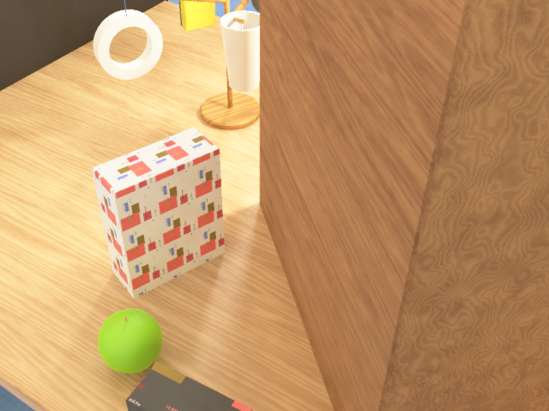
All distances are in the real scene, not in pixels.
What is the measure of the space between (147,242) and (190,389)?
233 mm

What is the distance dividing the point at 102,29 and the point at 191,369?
1.862ft

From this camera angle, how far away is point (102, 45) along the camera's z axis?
106.2 cm

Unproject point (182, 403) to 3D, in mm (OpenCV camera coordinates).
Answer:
(-99, 212, 703)

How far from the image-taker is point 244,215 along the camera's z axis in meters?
1.057

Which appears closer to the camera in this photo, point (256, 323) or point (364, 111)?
point (364, 111)

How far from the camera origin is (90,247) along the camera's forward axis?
99.5 cm

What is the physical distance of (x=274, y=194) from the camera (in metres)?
0.945

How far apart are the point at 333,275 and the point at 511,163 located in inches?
11.58

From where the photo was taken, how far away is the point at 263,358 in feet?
2.786

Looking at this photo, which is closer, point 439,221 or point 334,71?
point 439,221

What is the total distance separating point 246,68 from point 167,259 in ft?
1.104

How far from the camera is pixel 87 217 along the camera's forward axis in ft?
3.434

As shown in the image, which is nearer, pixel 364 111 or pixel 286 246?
pixel 364 111

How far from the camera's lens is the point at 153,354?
79.9cm

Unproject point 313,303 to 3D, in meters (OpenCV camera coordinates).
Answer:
(0.048, 0.120, 0.814)

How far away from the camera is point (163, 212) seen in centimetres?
86.4
